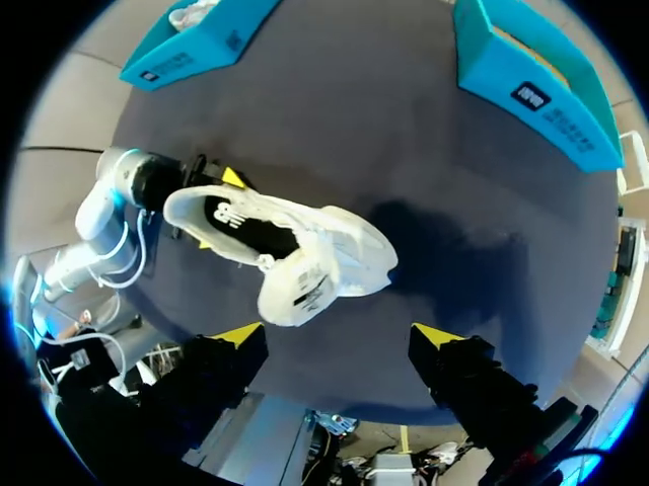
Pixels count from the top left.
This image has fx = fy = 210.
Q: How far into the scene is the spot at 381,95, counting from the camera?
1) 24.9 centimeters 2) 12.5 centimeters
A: 1
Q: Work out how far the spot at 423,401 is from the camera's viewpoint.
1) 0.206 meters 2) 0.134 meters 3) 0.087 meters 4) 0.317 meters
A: 4
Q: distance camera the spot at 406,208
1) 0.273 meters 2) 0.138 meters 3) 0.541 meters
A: 1
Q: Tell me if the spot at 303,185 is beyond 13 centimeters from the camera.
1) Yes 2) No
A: 1
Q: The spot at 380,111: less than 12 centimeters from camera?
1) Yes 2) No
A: 2
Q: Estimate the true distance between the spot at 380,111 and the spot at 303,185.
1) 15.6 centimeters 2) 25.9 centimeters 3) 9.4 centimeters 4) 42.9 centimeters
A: 1
